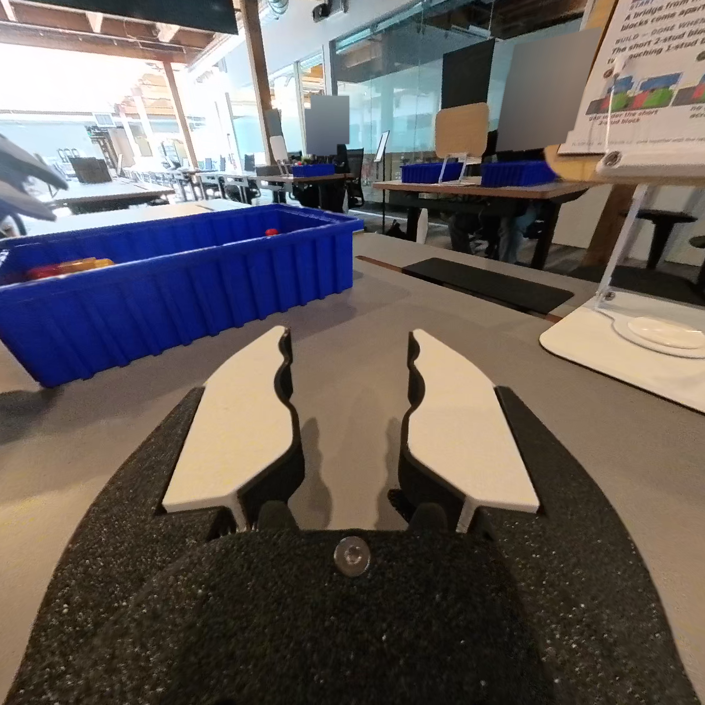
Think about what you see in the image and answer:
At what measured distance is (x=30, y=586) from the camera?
153mm

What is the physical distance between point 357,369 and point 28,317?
0.949ft

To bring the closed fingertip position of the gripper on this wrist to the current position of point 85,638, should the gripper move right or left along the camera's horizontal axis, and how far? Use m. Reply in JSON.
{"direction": "left", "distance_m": 0.038}

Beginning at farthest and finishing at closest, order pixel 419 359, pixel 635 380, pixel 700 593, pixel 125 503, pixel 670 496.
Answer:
pixel 635 380 → pixel 670 496 → pixel 700 593 → pixel 419 359 → pixel 125 503

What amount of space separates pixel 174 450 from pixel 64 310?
0.978 ft

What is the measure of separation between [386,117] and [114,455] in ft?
18.47

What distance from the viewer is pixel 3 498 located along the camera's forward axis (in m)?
0.20

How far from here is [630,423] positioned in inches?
8.87

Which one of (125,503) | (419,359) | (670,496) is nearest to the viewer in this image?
(125,503)

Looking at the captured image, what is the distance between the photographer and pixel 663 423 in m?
0.22

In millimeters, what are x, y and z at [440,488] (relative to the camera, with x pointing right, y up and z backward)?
(19, -30, -65)

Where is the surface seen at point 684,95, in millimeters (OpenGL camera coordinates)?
(275, 212, -244)

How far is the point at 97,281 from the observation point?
265 mm

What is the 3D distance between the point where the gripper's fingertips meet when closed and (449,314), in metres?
0.28

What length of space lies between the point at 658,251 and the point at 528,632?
181.0 centimetres

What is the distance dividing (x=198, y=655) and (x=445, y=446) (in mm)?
57

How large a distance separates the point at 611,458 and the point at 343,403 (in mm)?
194

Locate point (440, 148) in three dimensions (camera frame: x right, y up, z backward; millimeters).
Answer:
(533, 1238, -1799)

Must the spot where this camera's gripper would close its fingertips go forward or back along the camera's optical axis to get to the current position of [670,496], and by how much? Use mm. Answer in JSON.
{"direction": "forward", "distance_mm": 35}

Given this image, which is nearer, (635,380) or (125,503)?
(125,503)

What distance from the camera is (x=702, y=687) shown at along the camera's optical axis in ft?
0.38

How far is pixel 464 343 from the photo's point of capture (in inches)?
12.93

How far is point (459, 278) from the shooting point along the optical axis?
1.623 feet

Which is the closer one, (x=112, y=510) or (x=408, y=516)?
(x=112, y=510)

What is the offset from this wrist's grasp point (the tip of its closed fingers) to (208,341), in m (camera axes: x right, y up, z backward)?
(-0.171, 0.003, -0.209)

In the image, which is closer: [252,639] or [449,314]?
[252,639]

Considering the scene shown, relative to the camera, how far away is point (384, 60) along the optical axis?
4162 millimetres
